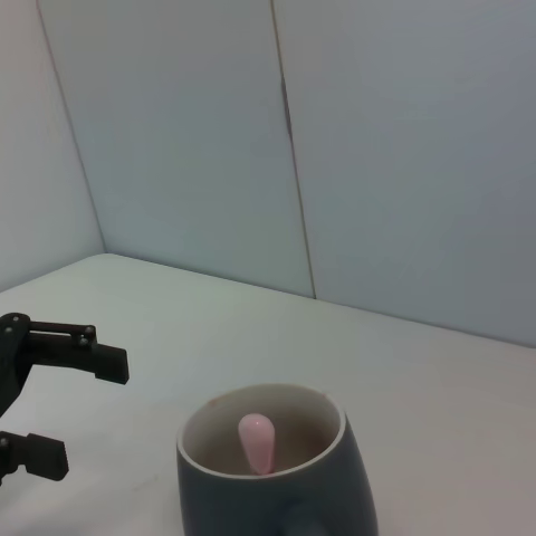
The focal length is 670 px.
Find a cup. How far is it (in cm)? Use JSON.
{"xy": [316, 494], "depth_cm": 28.8}
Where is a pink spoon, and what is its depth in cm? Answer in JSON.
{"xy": [257, 432], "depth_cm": 32.6}
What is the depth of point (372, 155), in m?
0.544
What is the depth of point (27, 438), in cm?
31.4
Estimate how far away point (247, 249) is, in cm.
71.5
